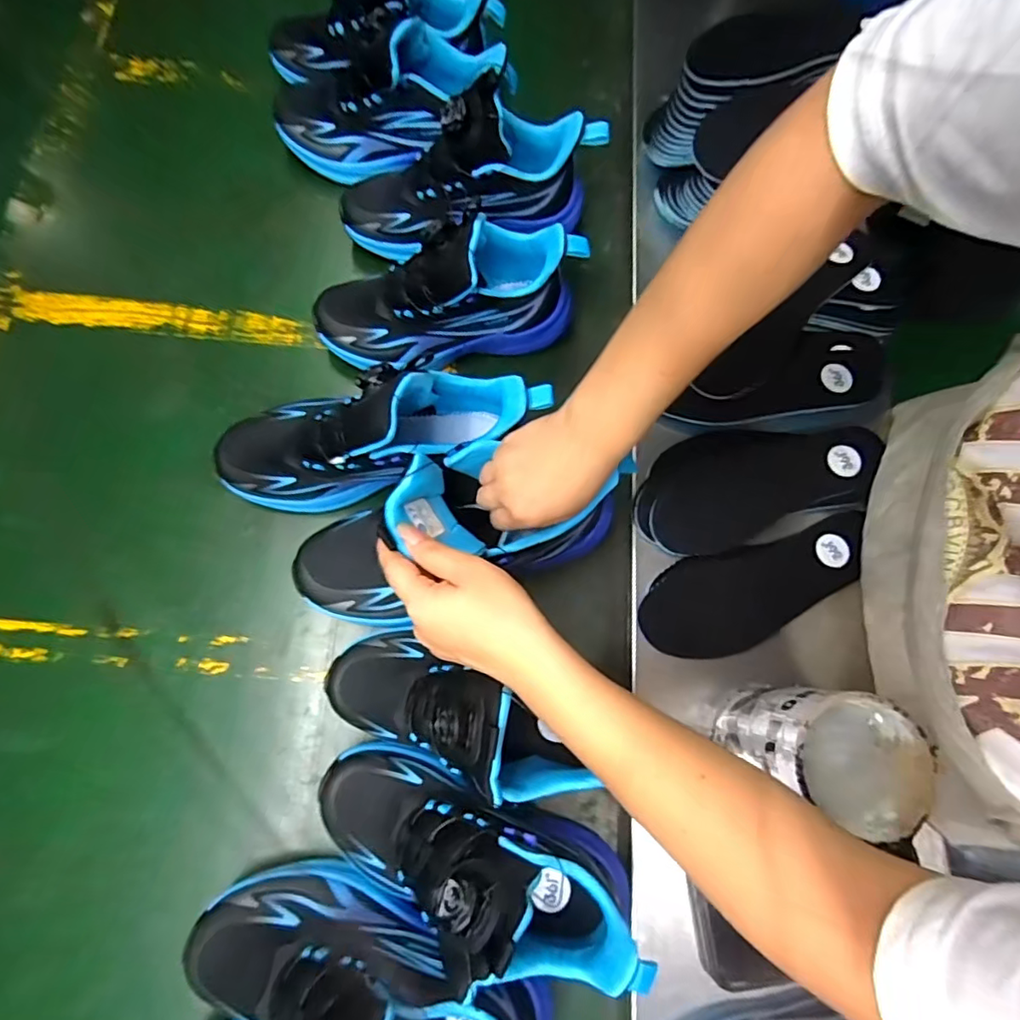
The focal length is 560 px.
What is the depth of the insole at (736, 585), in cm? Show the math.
Opposite edges: (638, 626), (859, 560)
True size across the view ≈ 18.6 cm
Apparent size = sqrt((859 - 638)^2 + (626 - 560)^2) = 231 px
Depth = focal length * true size / apparent size = 560 * 18.6 / 231 = 45.1 cm
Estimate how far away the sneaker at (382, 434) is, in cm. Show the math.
Opposite edges: (222, 482), (552, 388)
True size across the view ≈ 26.5 cm
Apparent size = sqrt((552 - 222)^2 + (482 - 388)^2) = 343 px
Depth = focal length * true size / apparent size = 560 * 26.5 / 343 = 43.3 cm
